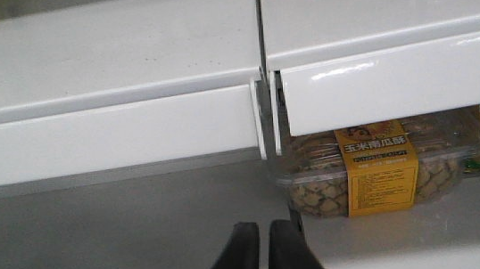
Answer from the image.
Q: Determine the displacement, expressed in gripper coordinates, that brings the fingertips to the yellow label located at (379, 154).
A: Right by 12.6 cm; down by 10.8 cm; forward by 32.8 cm
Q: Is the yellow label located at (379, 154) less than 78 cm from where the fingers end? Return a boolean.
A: True
